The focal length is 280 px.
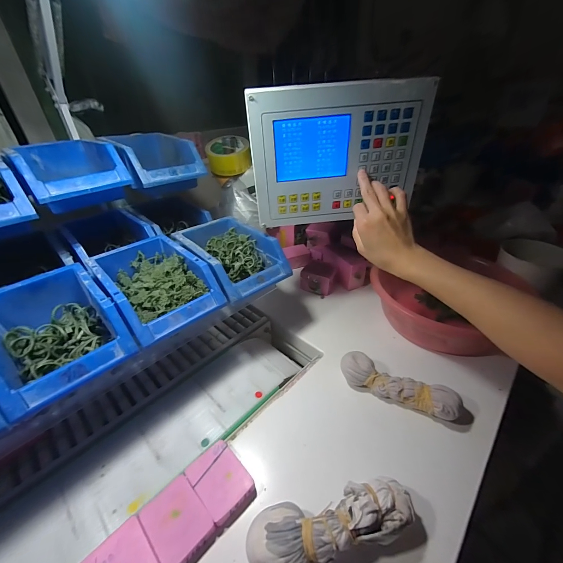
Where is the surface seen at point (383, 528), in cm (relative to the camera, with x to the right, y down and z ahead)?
(9.9, 23.8, 26.6)

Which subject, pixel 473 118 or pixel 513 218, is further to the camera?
pixel 473 118

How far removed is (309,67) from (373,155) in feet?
3.948

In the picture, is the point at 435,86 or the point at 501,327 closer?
the point at 501,327

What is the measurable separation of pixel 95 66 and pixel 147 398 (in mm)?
857

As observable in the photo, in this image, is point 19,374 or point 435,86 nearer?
point 19,374

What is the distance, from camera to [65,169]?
493 millimetres

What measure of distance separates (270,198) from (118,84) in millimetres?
706

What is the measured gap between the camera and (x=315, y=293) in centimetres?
61.5

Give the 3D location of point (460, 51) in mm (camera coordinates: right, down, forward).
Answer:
(910, -1166, 1399)

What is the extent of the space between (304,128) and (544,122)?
162.2 centimetres

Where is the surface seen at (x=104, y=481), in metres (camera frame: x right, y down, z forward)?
(-0.212, 0.239, 0.329)

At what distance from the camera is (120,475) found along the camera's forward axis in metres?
0.334

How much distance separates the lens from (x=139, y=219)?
52.3cm

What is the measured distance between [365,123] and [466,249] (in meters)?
0.421

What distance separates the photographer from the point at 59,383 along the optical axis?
0.282 meters

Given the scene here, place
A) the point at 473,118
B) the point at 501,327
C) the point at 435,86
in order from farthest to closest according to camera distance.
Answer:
1. the point at 473,118
2. the point at 435,86
3. the point at 501,327

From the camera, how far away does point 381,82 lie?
0.345 metres

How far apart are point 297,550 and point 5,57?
3.270 ft

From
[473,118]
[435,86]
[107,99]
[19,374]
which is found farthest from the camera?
[473,118]

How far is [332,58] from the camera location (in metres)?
1.296

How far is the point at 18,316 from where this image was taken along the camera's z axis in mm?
369

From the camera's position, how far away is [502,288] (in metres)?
0.267
